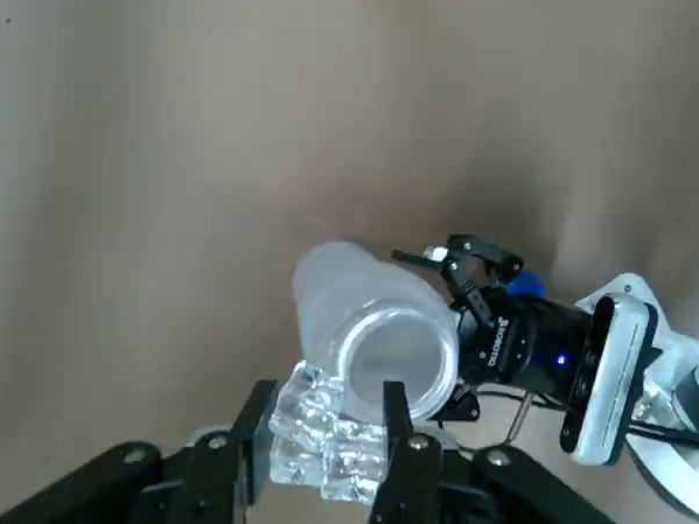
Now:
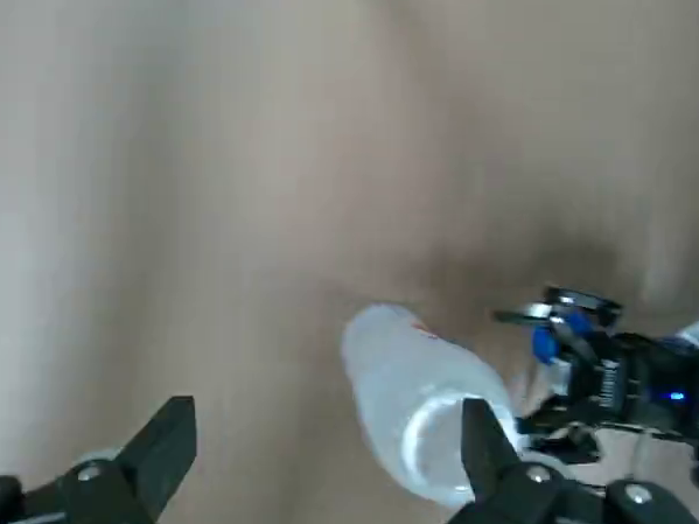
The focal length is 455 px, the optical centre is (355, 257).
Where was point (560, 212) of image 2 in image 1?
[525, 169]
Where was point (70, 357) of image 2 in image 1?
out of view
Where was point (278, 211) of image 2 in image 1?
[230, 132]
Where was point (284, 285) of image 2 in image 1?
[229, 212]
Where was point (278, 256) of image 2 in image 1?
[226, 180]
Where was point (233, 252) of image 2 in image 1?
[178, 171]
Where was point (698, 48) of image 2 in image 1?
[682, 15]
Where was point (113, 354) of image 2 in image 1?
[35, 268]
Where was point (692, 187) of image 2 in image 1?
[657, 158]
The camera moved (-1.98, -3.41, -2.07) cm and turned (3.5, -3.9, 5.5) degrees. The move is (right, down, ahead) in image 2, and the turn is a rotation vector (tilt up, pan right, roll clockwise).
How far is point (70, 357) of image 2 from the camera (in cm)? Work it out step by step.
Same point in image 1: out of view, so can't triangulate
Depth ≈ 43.6 cm
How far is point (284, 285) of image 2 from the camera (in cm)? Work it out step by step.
Same point in image 1: (229, 212)
Lens distortion: small
With the camera's turn undone = (229, 212) rotated by (-3.5, 3.9, -5.5) degrees = (260, 251)
Shift in y = 251 − 285 = -34 px
Pixels from centre = 251 − 257 = -6 px
Depth = (focal length × move down − pixels from centre × move ahead) ÷ shift = (455 × (-3.41) − (-6) × (-2.07)) ÷ (-34) = (-1551.55 − 12.42) ÷ (-34) = -1563.97 ÷ (-34) = 46.0 cm
